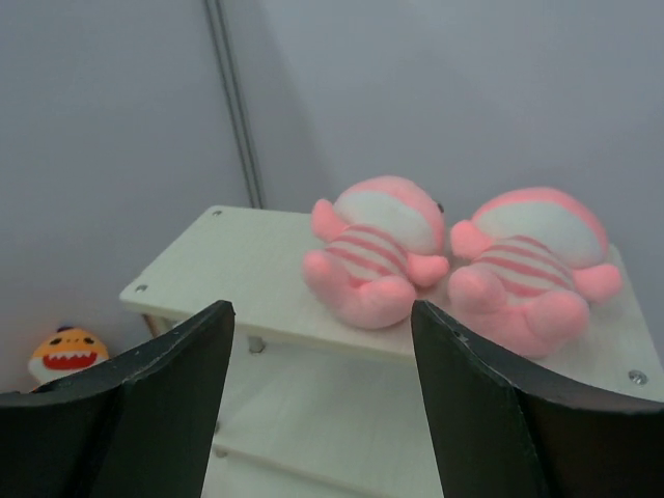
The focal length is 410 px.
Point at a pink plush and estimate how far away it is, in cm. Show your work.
Position in the image: (381, 232)
Opposite edges: (322, 200), (415, 286)
Span in pixels = √((415 - 322)² + (286 - 200)²) = 127 px
Physical span ≈ 11.7 cm
Depth = focal length × physical span / span in pixels = 410 × 11.7 / 127 = 37.8 cm
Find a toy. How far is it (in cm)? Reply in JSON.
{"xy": [73, 350], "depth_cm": 72.6}
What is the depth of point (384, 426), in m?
0.586
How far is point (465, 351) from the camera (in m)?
0.096
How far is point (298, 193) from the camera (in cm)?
91.0
